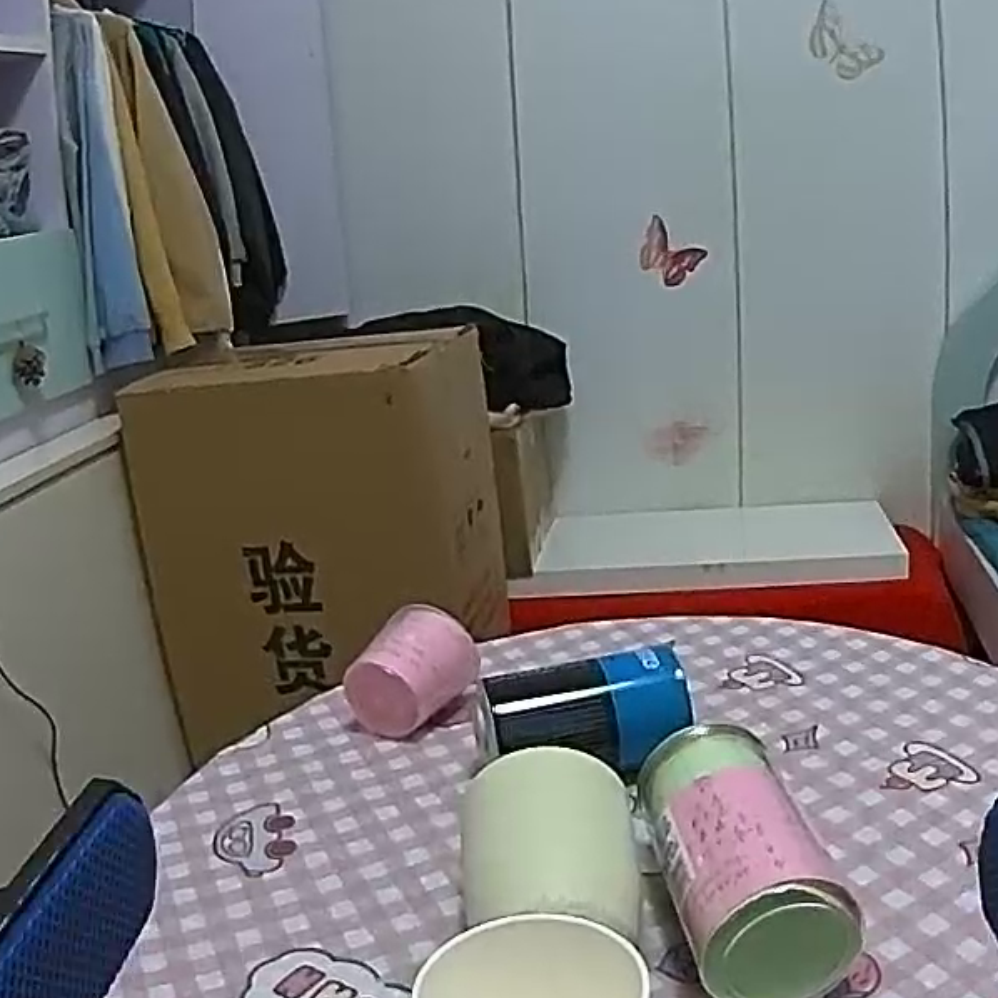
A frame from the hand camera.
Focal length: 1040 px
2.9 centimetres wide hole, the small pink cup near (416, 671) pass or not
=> No.
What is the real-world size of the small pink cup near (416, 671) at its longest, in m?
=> 0.089 metres.
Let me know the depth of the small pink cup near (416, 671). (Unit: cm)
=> 62.3 centimetres.
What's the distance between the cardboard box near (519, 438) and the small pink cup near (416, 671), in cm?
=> 110.6 centimetres.
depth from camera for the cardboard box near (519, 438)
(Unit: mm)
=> 1708 millimetres.
